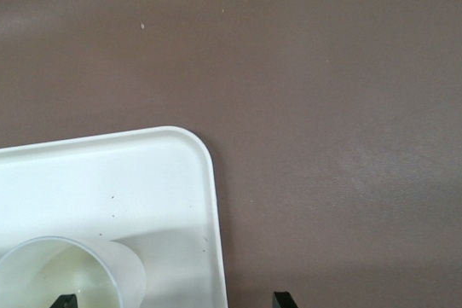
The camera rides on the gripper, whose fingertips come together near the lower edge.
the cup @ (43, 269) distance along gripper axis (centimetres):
4.9
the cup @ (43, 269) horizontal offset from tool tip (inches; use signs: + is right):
-3.5
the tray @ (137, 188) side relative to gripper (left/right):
left
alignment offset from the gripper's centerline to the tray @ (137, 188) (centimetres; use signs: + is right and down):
[-3.3, -4.3]
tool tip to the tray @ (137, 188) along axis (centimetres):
8.7
